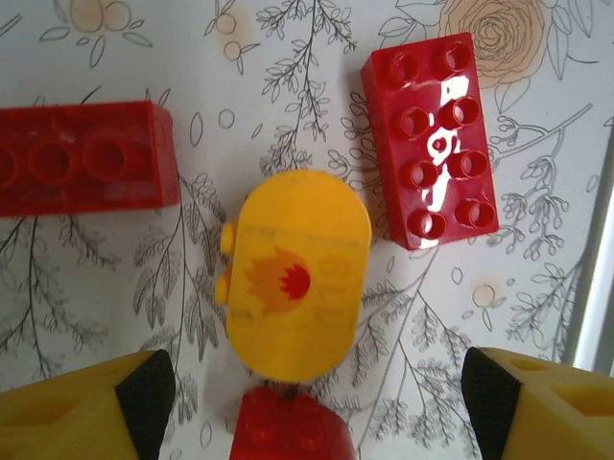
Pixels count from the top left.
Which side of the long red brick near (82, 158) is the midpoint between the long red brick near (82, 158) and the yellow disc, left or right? right
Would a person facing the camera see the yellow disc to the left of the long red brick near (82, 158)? yes
